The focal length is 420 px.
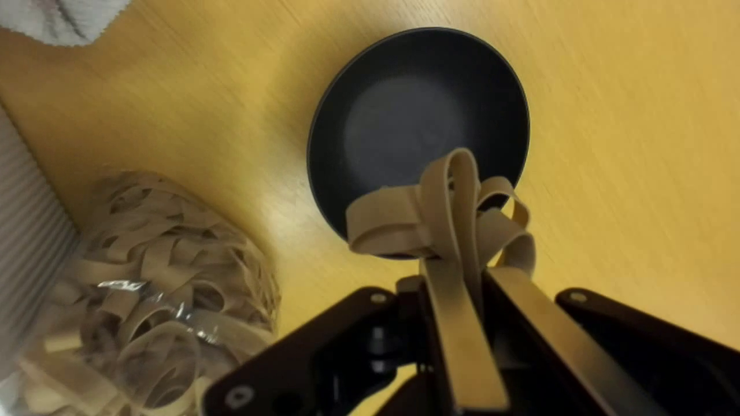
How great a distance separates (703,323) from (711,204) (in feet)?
0.663

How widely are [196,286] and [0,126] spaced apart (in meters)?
0.174

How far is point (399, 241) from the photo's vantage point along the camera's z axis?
0.469 feet

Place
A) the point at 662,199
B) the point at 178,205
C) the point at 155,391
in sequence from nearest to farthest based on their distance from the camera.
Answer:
1. the point at 155,391
2. the point at 178,205
3. the point at 662,199

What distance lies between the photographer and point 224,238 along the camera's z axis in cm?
30.2

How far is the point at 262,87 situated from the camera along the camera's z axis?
324 millimetres

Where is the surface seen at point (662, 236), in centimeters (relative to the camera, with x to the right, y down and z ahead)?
(34.0, 3.0, 49.8)

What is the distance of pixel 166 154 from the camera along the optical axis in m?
0.326

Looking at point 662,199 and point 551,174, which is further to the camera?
point 662,199

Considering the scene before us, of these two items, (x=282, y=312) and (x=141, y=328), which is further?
(x=282, y=312)

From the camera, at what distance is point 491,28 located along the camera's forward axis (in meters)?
0.346

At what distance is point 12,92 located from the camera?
0.285 meters

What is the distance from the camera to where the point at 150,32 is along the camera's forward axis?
0.291 meters

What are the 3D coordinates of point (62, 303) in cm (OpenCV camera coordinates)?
(-16.2, 4.9, 22.2)

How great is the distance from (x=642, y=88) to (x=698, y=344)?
0.383 metres

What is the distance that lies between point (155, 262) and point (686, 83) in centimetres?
48.8

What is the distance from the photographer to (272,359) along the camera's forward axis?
0.092m
